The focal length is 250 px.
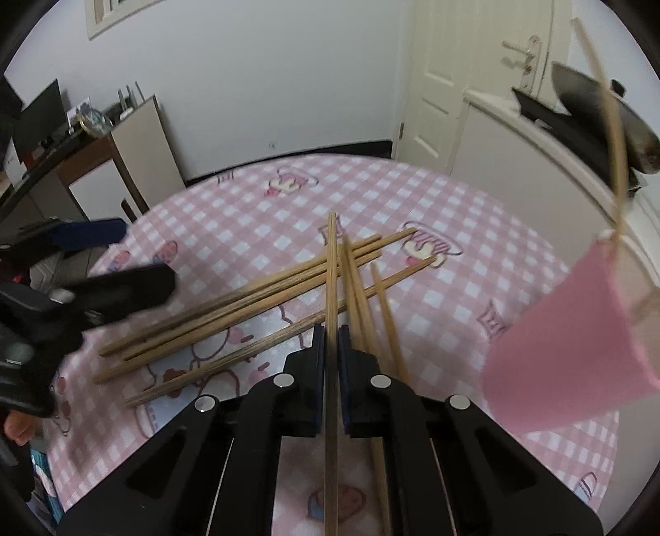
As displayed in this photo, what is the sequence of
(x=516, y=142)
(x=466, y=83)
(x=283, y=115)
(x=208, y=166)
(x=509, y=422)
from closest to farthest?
(x=509, y=422) < (x=516, y=142) < (x=466, y=83) < (x=283, y=115) < (x=208, y=166)

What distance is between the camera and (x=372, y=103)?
1.288m

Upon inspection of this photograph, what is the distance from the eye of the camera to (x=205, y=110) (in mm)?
1061

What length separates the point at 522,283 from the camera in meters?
0.170

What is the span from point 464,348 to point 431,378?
3.1cm

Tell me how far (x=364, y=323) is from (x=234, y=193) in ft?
0.616

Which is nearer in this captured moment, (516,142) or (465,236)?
(465,236)

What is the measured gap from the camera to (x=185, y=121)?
106.5 centimetres

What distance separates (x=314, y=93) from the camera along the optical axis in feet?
3.839

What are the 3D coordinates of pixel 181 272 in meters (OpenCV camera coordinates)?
(-0.120, 0.003, 0.184)

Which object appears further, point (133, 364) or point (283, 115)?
point (283, 115)

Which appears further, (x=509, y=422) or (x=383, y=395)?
(x=509, y=422)

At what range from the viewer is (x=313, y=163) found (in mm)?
274

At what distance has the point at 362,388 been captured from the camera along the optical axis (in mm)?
79

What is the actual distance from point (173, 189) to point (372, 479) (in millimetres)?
1415

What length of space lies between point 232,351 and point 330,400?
0.236 ft

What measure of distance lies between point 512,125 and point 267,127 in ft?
4.309

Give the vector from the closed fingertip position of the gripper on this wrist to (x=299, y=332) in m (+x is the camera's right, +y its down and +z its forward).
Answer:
(-0.019, 0.003, 0.026)

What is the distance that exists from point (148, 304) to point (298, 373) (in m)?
0.062

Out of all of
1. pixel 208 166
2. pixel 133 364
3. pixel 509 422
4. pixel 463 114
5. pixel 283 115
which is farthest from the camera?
pixel 208 166

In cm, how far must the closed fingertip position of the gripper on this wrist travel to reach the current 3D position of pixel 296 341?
3.2

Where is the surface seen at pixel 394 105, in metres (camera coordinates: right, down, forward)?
(0.410, -1.012, 1.314)

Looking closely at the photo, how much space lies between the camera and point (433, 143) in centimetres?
115.9

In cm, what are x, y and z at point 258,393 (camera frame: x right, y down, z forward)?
(-2.2, 3.9, 7.1)

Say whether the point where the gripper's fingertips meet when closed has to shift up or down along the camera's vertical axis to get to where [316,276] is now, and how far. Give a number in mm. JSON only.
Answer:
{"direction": "up", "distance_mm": 31}

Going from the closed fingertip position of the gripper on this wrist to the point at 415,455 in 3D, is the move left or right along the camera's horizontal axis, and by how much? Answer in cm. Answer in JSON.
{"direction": "right", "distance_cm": 2.0}

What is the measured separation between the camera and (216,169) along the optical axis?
4.527 ft
